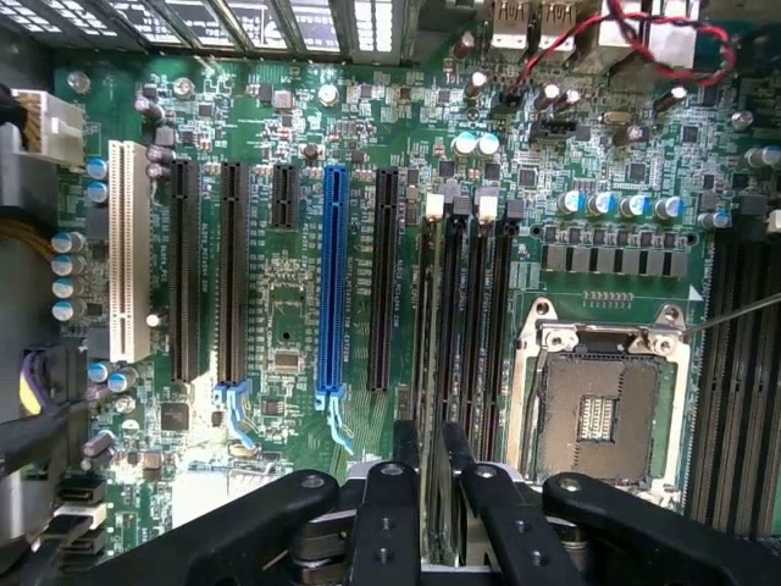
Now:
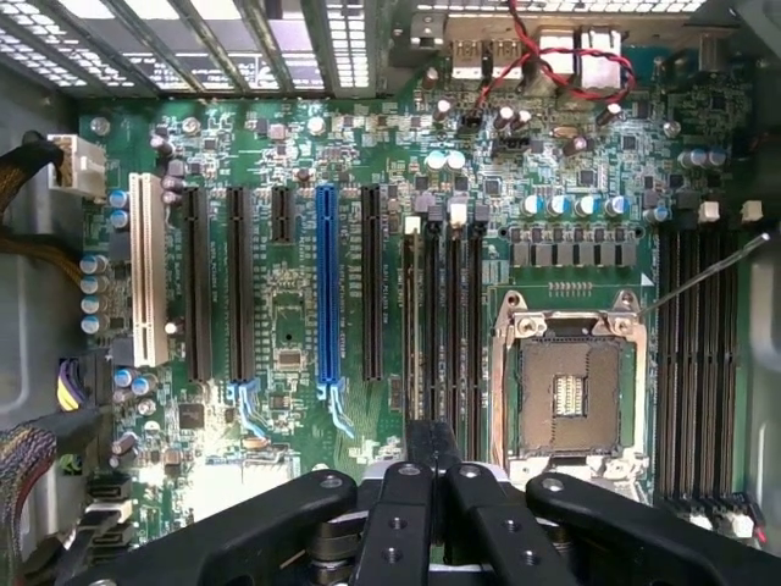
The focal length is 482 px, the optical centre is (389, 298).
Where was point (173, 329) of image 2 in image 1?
[156, 321]
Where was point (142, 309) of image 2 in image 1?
[120, 297]
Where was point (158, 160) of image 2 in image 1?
[144, 126]
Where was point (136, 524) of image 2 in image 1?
[110, 529]
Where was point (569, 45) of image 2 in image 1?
[638, 12]
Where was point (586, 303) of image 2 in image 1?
[624, 316]
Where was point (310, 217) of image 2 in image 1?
[316, 202]
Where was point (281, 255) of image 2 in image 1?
[281, 243]
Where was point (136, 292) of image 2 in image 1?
[114, 277]
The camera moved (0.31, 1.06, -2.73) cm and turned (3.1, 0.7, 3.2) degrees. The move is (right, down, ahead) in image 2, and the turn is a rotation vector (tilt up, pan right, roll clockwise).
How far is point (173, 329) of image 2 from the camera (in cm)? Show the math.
Match in image 1: (156, 321)
Lens distortion: small
With the camera's turn undone = (156, 321) rotated by (-3.1, -0.7, -3.2) degrees = (150, 361)
Shift in y = 361 - 329 = 32 px
Pixels from centre = 361 - 298 = 63 px
Depth = (focal length · move down - pixels from centre · move ahead) / shift = (482 · 1.06 - 63 · (-2.73)) / 32 = (510.92 - (-171.99)) / 32 = 682.91 / 32 = 21.3 cm
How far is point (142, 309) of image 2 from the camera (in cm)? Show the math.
Match in image 1: (120, 297)
Lens distortion: small
With the camera's turn undone = (120, 297) rotated by (-3.1, -0.7, -3.2) degrees = (113, 339)
Shift in y = 339 - 309 = 30 px
Pixels from centre = 339 - 298 = 41 px
Depth = (focal length · move down - pixels from centre · move ahead) / shift = (482 · 1.06 - 41 · (-2.73)) / 30 = (510.92 - (-111.93)) / 30 = 622.85 / 30 = 20.8 cm
